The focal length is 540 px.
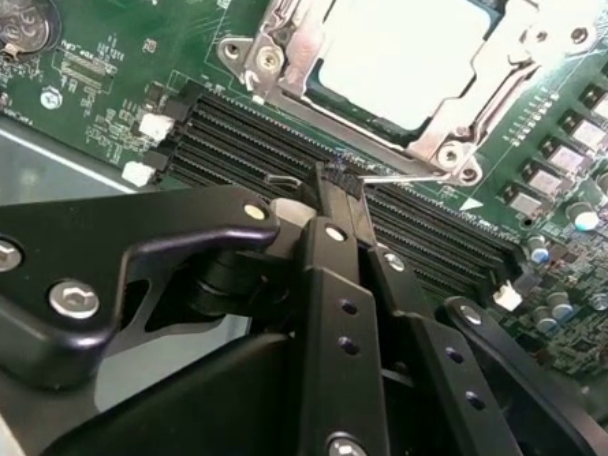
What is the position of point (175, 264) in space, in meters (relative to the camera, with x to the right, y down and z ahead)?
(-0.024, 0.007, 0.101)

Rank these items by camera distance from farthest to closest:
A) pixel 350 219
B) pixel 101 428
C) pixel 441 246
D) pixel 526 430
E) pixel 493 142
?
pixel 441 246 → pixel 493 142 → pixel 350 219 → pixel 526 430 → pixel 101 428

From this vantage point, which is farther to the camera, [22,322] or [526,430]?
[526,430]

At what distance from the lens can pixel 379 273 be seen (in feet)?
0.400

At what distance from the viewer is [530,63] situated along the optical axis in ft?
0.557

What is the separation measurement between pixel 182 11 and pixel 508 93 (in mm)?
109

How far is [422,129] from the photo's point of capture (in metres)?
0.183

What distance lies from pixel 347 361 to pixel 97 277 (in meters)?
0.039

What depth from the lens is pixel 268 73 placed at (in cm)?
17.8

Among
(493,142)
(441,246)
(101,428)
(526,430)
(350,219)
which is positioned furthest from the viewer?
(441,246)

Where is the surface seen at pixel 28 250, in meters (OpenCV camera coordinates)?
(-0.040, 0.003, 0.078)

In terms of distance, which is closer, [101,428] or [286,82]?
[101,428]

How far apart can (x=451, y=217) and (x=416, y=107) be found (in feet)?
0.162

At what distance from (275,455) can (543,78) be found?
155mm

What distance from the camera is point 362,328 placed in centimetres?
9.2

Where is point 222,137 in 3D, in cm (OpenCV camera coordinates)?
(-2.9, -3.2, 19.1)

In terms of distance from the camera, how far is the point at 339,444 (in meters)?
0.067

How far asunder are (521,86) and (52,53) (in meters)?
0.158

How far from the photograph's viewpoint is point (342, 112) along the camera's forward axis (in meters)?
0.185

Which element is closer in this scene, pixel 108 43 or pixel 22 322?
pixel 22 322

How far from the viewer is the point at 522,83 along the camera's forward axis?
0.569ft

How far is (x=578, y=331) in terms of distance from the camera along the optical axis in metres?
0.236
